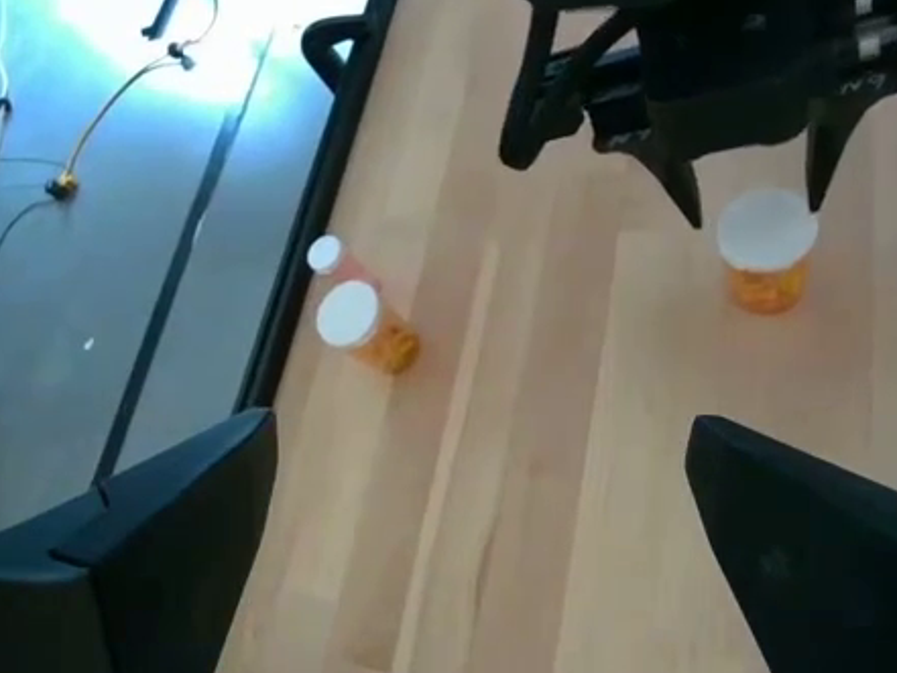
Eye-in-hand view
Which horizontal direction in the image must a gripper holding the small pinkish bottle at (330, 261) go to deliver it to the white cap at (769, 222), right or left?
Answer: right
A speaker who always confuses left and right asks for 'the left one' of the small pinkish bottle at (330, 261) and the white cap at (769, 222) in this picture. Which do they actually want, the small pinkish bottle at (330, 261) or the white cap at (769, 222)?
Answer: the white cap
